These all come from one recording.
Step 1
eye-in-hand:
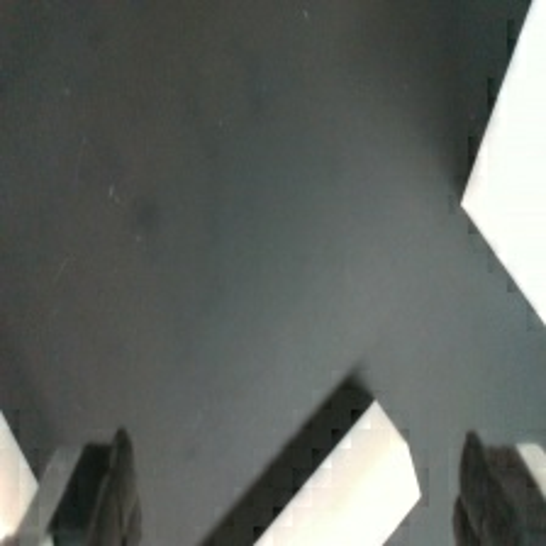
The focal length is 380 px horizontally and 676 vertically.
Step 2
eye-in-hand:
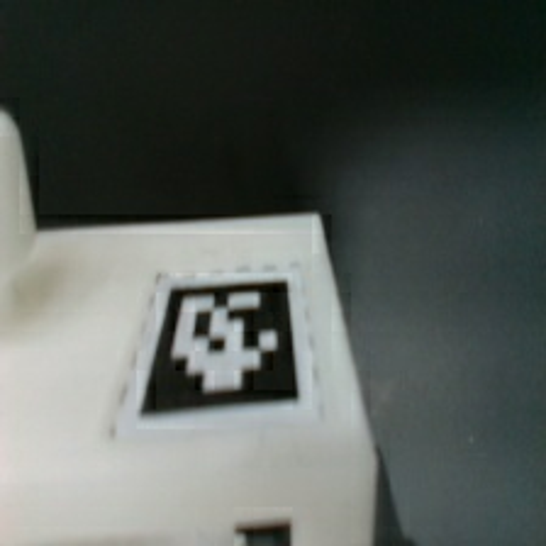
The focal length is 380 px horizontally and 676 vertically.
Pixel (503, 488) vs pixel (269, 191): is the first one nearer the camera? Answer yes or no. No
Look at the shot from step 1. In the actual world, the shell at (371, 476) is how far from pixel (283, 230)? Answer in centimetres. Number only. 8.3
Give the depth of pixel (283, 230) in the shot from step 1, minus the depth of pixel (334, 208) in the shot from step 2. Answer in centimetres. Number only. 9.4
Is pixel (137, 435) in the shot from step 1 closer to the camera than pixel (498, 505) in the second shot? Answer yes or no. No
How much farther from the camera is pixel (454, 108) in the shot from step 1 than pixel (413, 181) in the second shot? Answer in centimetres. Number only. 11.4
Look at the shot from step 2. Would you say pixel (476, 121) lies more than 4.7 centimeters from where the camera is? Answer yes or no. Yes
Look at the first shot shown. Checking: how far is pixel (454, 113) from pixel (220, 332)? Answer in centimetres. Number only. 14.3
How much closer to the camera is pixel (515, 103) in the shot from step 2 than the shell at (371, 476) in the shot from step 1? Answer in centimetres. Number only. 10.2
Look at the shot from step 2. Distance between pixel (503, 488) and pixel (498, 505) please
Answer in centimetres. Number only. 0.4
